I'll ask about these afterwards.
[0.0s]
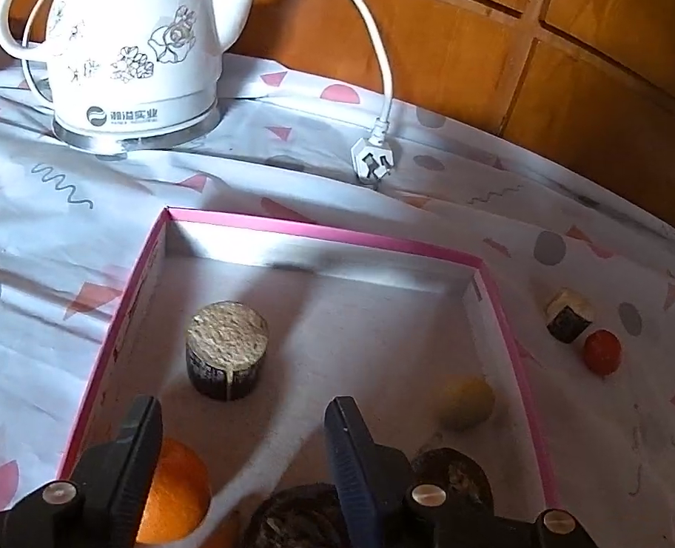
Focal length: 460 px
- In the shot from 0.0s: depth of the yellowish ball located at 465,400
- 199 millimetres
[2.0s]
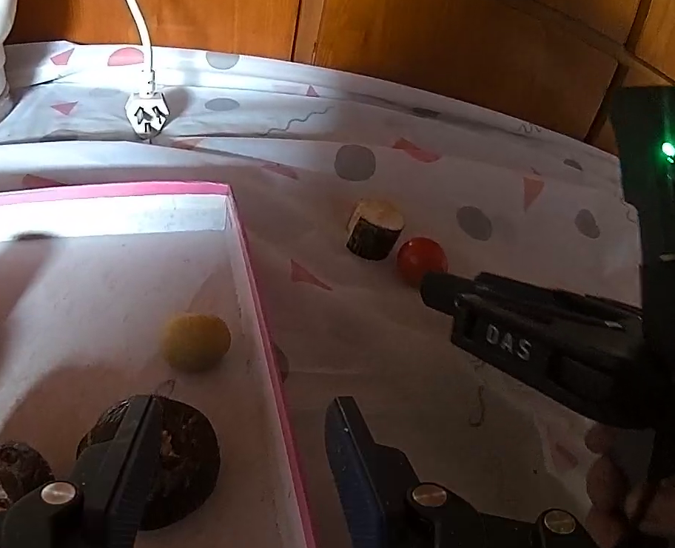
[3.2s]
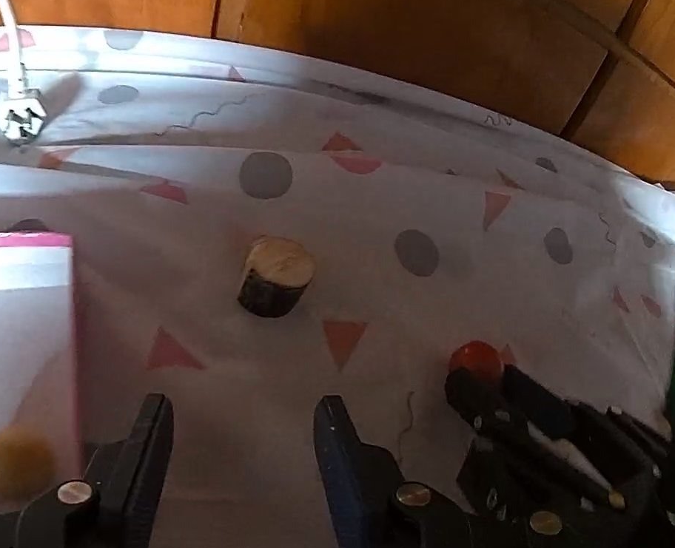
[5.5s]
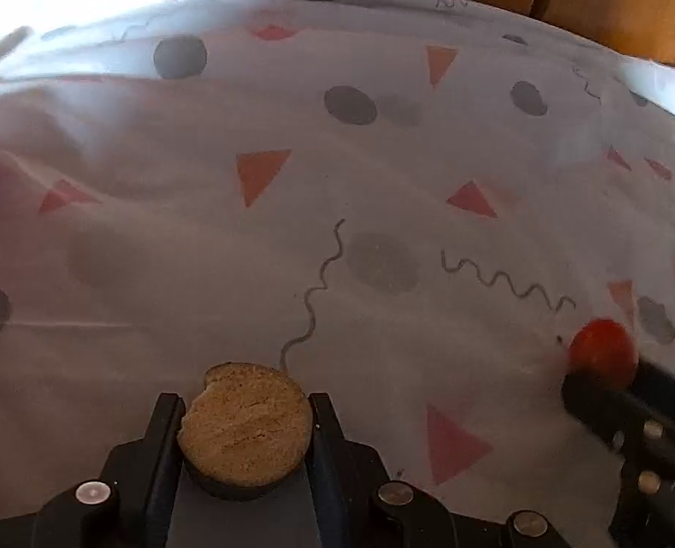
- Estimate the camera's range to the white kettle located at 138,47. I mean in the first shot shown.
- 272 millimetres
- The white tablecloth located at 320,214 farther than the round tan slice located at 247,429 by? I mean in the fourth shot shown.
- 88 millimetres
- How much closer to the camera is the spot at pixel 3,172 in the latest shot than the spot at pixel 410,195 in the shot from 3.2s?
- 121 millimetres
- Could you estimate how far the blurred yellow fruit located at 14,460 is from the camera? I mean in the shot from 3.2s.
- 106 millimetres
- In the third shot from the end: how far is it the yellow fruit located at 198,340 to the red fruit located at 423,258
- 142 millimetres
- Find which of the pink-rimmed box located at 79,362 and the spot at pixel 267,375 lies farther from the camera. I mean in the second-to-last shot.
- the spot at pixel 267,375
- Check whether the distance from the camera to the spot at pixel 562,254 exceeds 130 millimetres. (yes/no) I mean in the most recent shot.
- yes
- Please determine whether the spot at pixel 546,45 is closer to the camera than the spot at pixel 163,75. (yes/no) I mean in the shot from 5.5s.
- no
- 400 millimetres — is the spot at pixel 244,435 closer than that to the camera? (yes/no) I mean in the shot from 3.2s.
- yes
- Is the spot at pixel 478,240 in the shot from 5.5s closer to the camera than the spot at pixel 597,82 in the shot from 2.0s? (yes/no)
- yes
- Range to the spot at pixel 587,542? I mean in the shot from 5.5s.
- 119 millimetres
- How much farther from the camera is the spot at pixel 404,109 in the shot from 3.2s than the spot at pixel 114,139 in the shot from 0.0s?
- 75 millimetres
